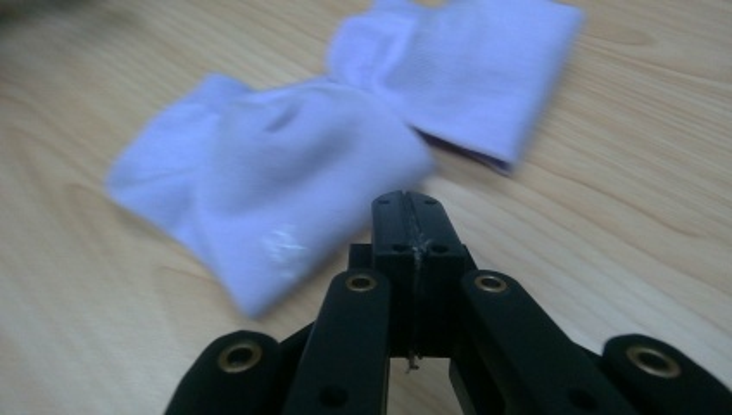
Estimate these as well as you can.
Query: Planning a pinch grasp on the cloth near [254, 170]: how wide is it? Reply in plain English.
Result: The cloth near [254, 170] is roughly 8.7 cm across.
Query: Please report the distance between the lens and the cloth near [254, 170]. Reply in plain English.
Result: In camera coordinates, the cloth near [254, 170] has a depth of 13.4 cm.
